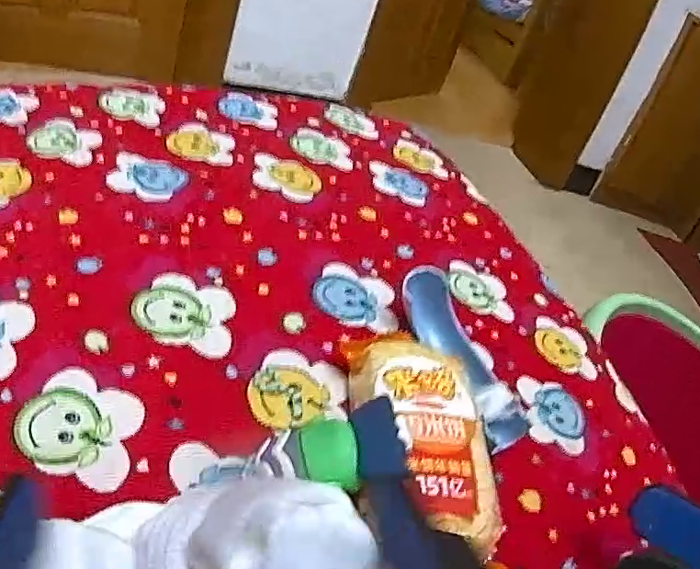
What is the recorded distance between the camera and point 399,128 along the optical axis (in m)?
0.397

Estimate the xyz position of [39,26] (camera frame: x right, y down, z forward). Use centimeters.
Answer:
(-86.8, -79.9, 136.8)

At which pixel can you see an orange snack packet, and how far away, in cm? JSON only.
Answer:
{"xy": [434, 441], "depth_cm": 16.4}

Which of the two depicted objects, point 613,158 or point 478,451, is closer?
point 478,451

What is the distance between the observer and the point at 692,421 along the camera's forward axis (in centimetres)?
42.3

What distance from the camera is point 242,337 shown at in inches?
7.63

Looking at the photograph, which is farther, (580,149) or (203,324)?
(580,149)

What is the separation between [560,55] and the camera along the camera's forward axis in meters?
1.967

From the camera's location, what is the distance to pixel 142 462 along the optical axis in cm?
14.4

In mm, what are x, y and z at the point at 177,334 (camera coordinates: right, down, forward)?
(-58, 17, 183)

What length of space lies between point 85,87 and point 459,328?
24.4cm

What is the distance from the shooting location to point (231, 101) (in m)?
0.335

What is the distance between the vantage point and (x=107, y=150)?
0.825ft

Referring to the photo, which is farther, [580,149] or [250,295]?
[580,149]

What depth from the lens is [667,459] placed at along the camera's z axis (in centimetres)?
23.9

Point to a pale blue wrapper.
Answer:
[452, 340]

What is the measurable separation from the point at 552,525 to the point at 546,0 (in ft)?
10.612

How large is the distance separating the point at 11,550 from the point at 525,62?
3280 mm

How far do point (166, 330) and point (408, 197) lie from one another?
0.588ft
